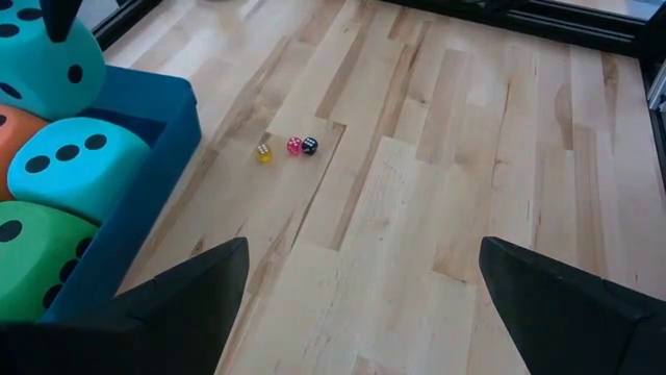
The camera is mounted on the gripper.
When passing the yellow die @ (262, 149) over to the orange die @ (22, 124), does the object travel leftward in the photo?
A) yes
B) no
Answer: A
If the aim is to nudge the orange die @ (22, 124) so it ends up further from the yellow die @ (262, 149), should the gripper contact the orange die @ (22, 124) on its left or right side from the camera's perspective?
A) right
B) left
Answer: A
